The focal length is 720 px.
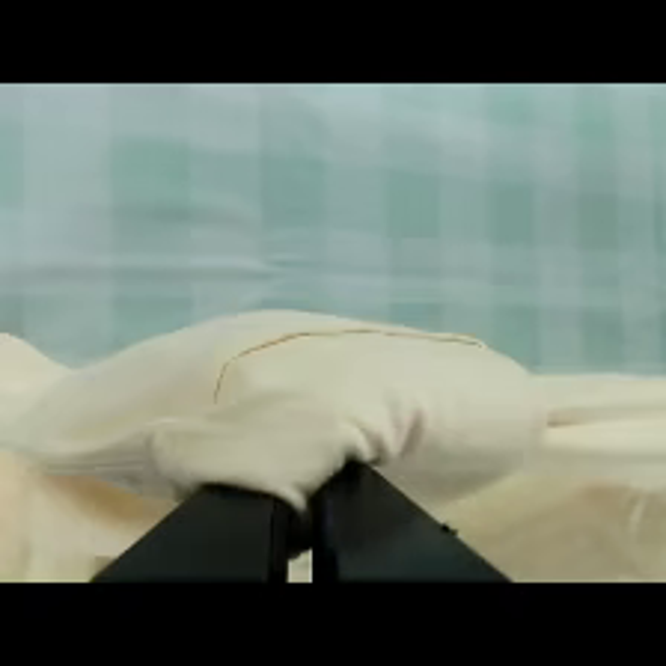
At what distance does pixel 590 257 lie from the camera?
475mm

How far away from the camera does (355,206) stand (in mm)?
396

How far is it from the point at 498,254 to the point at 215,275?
183 mm

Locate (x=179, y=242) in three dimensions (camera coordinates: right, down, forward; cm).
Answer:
(-6.4, -5.0, 34.9)

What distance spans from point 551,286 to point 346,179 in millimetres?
158

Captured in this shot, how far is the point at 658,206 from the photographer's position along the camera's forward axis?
50.6 cm

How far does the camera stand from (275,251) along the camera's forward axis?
14.65 inches

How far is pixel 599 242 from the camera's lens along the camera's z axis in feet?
1.57

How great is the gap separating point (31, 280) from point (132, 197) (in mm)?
62

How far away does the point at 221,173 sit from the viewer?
362mm

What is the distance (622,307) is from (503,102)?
16.1 cm

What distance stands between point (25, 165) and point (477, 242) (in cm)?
25.5

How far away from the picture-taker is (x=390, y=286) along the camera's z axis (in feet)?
1.32

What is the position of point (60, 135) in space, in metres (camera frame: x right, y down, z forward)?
(-0.114, -0.096, 0.328)

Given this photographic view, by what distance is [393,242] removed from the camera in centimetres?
40.5

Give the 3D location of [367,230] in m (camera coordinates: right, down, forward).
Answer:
(0.032, -0.064, 0.398)

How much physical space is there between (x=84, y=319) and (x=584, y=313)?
317mm

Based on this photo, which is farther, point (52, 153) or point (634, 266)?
point (634, 266)

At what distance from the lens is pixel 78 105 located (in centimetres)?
33.1

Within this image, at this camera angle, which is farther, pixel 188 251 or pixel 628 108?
pixel 628 108
